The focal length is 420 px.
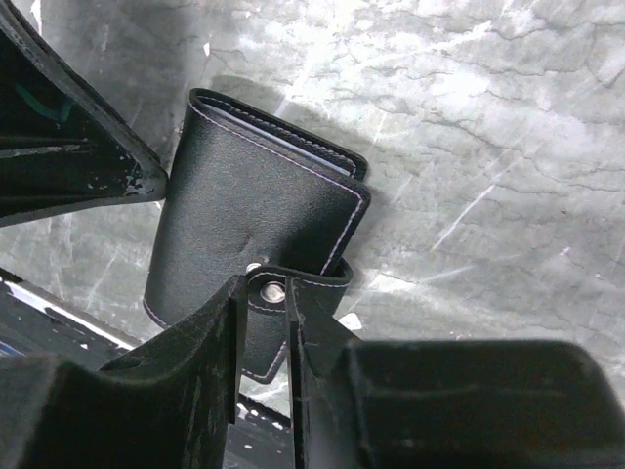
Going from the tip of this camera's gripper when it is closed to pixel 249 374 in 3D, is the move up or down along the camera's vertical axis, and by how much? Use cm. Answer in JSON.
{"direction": "down", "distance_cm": 4.5}

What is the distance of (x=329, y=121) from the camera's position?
6.10 inches

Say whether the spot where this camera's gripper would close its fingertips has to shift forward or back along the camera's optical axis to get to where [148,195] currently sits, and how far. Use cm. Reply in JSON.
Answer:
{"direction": "forward", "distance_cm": 1.9}

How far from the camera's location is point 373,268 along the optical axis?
0.565ft

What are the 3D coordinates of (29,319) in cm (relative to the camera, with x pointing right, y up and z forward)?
(-18.4, -5.6, 26.2)

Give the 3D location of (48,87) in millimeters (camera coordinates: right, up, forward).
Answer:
(-83, 46, 126)

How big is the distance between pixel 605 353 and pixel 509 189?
0.231ft

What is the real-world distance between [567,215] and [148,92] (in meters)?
0.163

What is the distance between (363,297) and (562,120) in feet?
0.307

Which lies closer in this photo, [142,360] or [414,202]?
[142,360]

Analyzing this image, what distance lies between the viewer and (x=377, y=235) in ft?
0.547

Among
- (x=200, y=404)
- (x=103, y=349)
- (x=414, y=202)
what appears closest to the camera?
(x=200, y=404)

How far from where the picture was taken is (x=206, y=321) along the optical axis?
0.326ft

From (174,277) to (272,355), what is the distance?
0.177 ft

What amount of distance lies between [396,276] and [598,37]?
0.320ft

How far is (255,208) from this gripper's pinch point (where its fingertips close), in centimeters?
2.8

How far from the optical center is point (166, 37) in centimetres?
16.1

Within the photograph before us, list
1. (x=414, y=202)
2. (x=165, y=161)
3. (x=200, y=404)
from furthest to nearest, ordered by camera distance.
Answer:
(x=165, y=161) → (x=414, y=202) → (x=200, y=404)

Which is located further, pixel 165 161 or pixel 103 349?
pixel 103 349

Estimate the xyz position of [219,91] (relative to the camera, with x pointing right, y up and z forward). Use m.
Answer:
(-0.037, 0.056, 0.163)

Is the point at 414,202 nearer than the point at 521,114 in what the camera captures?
No

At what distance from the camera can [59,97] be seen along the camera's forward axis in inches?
5.10

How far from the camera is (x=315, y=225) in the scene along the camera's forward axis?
0.151 meters

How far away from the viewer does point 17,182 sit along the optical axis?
133 mm

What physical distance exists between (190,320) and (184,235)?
0.250ft

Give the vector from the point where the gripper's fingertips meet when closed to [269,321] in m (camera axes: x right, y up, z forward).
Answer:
(-0.001, -0.018, 0.024)

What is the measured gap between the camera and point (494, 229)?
152 mm
